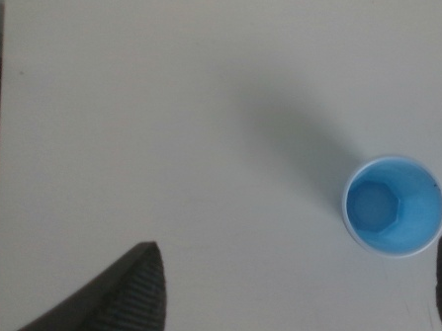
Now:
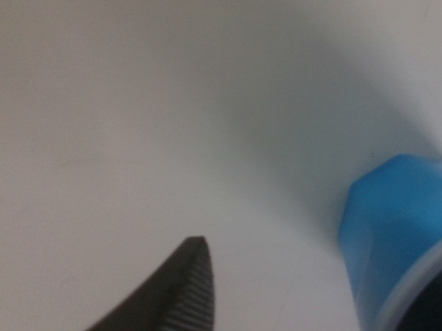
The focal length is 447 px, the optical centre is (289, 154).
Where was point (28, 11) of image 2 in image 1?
[229, 148]
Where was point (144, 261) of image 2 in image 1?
[267, 237]
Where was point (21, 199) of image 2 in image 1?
[223, 213]
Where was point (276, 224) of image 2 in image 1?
[317, 220]
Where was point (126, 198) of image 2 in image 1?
[260, 211]
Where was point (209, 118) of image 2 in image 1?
[289, 179]
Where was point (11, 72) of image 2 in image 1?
[223, 168]
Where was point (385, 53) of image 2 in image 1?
[351, 152]
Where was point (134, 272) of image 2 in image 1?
[263, 242]
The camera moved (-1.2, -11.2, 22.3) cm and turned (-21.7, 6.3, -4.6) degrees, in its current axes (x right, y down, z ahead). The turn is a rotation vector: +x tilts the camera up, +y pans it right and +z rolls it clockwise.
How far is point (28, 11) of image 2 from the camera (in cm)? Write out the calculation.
Match in image 1: (229, 148)
Lens distortion: small
Without the rotation = (229, 148) rotated by (21.7, -6.3, 4.6) degrees = (178, -41)
Shift in x = 178 − 28 = 150 px
Pixels from centre = 178 − 289 = -111 px
Depth = (focal length × move right − pixels from centre × move ahead) / shift = (447 × (-1.2) − (-111) × 22.3) / 150 = (-536.4 − (-2475.3)) / 150 = 1938.9 / 150 = 12.9 cm
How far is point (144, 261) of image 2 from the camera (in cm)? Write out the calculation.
Match in image 1: (267, 237)
Lens distortion: small
Without the rotation = (267, 237) rotated by (21.7, -6.3, 4.6) degrees = (217, 61)
Shift in y = 61 − 261 = -200 px
Pixels from centre = 61 − 154 = -93 px
Depth = (focal length × move down − pixels from centre × move ahead) / shift = (447 × (-11.2) − (-93) × 22.3) / (-200) = (-5006.4 − (-2073.9)) / (-200) = -2932.5 / (-200) = 14.7 cm
